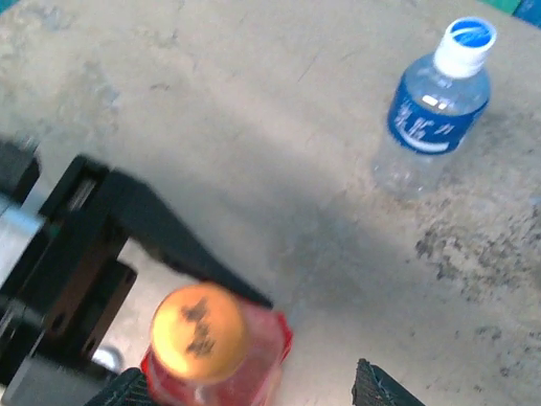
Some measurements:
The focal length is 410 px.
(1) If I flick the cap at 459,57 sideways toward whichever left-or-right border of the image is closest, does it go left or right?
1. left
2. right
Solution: 2.
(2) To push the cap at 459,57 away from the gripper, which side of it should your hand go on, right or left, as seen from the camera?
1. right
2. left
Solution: 2.
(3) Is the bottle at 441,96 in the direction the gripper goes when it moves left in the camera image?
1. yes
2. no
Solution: 2.
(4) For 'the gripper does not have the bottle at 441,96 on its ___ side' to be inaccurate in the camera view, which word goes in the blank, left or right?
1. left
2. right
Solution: 2.
